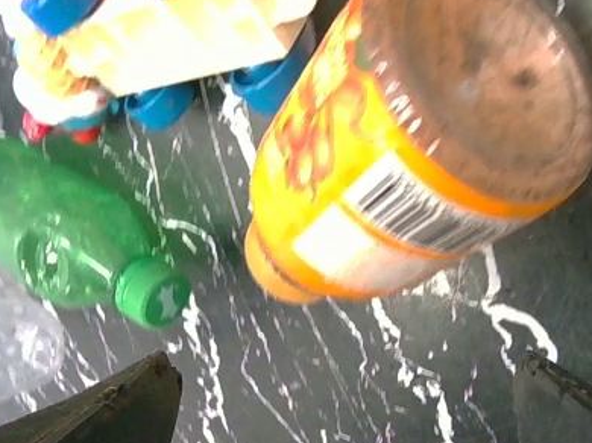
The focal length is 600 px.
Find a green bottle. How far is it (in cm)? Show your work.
Location: (47, 222)
Endpoints: (26, 283), (96, 182)
Span in the image = √((96 − 26)² + (283 − 182)²) = 123 px
Real span ≈ 5.8 cm
Distance = focal length × real span ÷ span in the image = 600 × 5.8 ÷ 123 = 28.3 cm
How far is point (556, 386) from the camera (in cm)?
11.9
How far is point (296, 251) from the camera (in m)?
0.155
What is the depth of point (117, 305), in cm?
26.4
